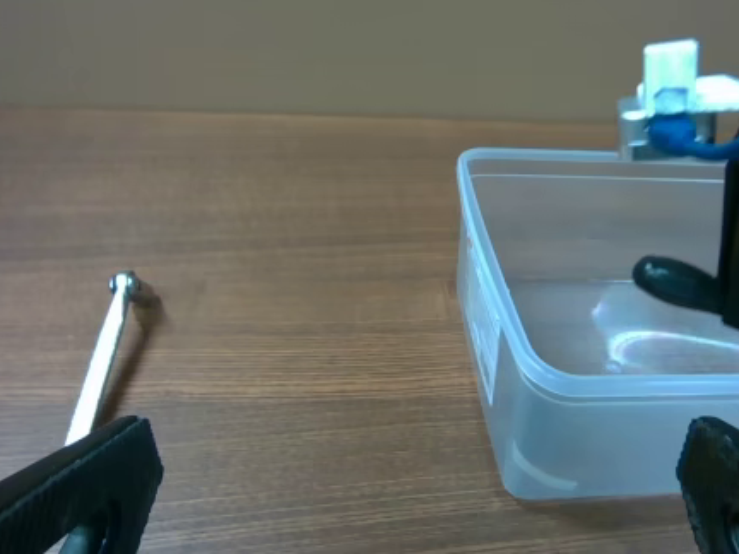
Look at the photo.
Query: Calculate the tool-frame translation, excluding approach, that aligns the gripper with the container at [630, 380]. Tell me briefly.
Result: Go 7.5 centimetres to the right and 5.9 centimetres down.
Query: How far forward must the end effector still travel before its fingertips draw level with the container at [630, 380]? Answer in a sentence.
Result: The axial distance from the jaws to the container at [630, 380] is 8.8 centimetres.
